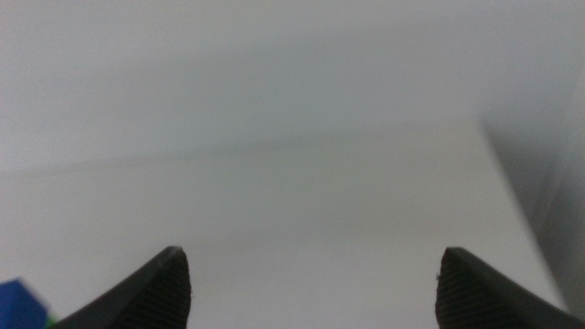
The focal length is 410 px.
Query: Compute the lateral displacement of the blue cube from the center of the fingertips.
[A] left 23.7 cm
[B] right 23.7 cm
Result: [A]
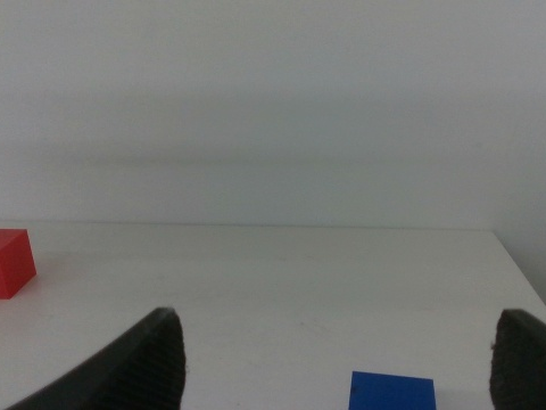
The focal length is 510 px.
Query: Compute the lateral displacement of the blue cube from the center of the fingertips.
[A] left 3.7 cm
[B] right 3.7 cm
Result: [B]
